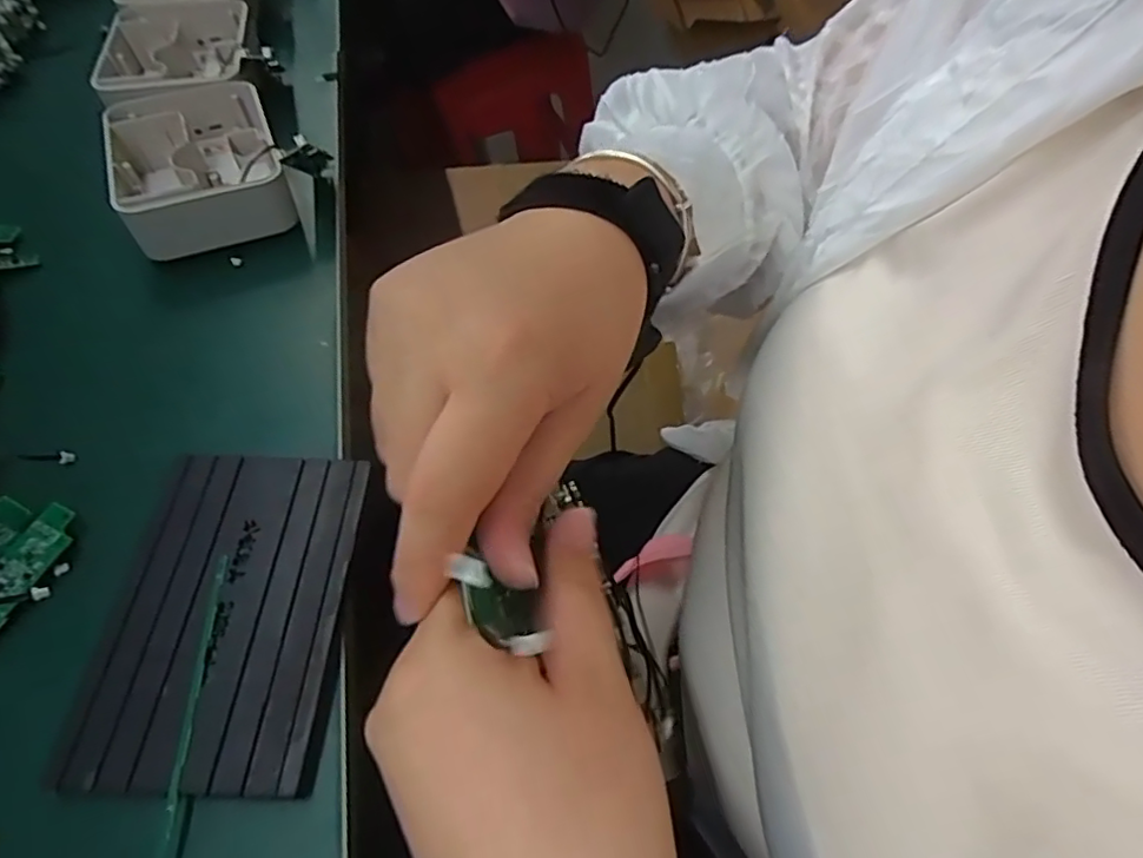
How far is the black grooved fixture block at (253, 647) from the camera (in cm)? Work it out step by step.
Edge pixels: (208, 455), (208, 796)
True size ≈ 15.1 cm
Size in pixels = 796 - 455 = 341 px
Focal length ≈ 670 px
Distance from the camera = focal length · true size / size in pixels = 670 · 15.1 / 341 = 29.7 cm
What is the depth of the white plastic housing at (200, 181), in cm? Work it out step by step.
Edge pixels: (109, 198), (277, 155)
True size ≈ 11.5 cm
Size in pixels = √((277 - 109)² + (198 - 155)²) = 173 px
Distance from the camera = focal length · true size / size in pixels = 670 · 11.5 / 173 = 44.5 cm
